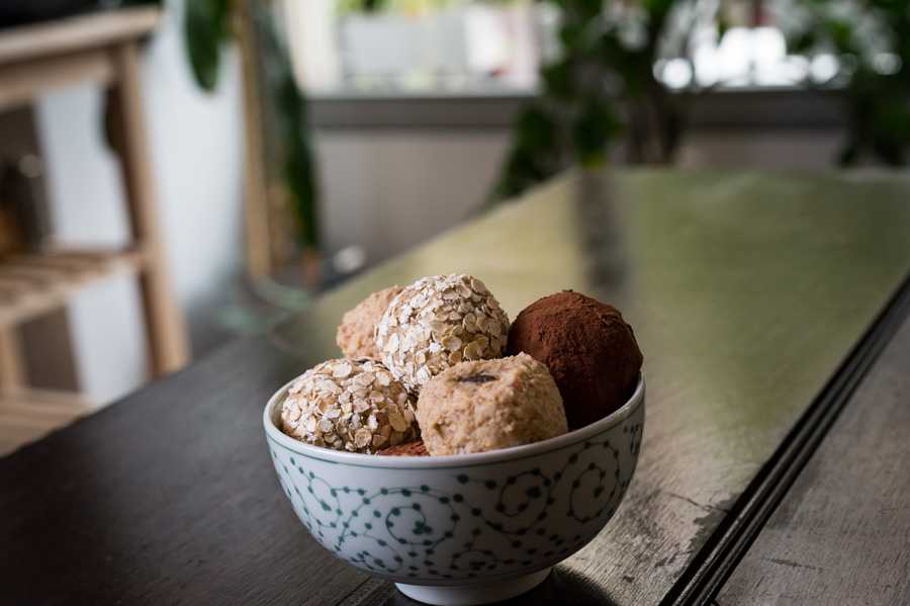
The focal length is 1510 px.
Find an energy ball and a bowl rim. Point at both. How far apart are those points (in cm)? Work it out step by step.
Energy ball: at (489, 406), depth ≈ 45.9 cm
Bowl rim: at (447, 457), depth ≈ 45.4 cm
Difference in the image plane ≈ 2.0 cm
Depth difference = 45.9 - 45.4 = 0.5 cm
Straight-line distance = sqrt(difference in the image plane^2 + depth difference^2) = sqrt(2.0^2 + 0.5^2) = 2.1 cm
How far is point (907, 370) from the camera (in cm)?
68.4
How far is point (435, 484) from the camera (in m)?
0.457
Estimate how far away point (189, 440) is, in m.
0.658
